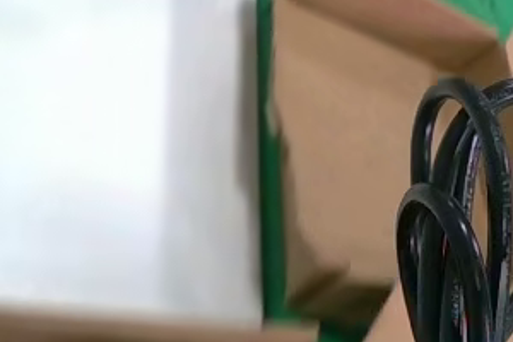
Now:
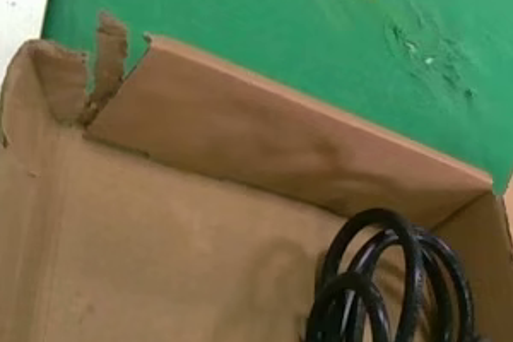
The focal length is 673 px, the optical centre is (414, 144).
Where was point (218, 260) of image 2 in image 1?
[350, 61]
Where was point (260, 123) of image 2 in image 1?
out of view
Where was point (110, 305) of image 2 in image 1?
[306, 68]
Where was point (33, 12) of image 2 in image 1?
out of view
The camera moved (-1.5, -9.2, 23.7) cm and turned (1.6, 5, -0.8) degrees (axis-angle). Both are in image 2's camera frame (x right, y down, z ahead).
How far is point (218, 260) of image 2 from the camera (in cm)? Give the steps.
Match in image 1: (350, 61)
Lens distortion: small
Corrected for the turn = (350, 61) rotated by (-1.6, -5, 0.8) degrees = (291, 78)
Disparity in y = 78 - 260 = -182 px
Pixels from centre = 78 - 144 = -66 px
Depth = (focal length * move down - pixels from centre * move ahead) / disparity = (673 * (-9.2) - (-66) * 23.7) / (-182) = (-6191.6 - (-1564.2)) / (-182) = -4627.4 / (-182) = 25.4 cm
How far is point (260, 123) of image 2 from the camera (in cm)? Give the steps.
Match in image 1: out of view, so can't triangulate
Depth: about 25.0 cm
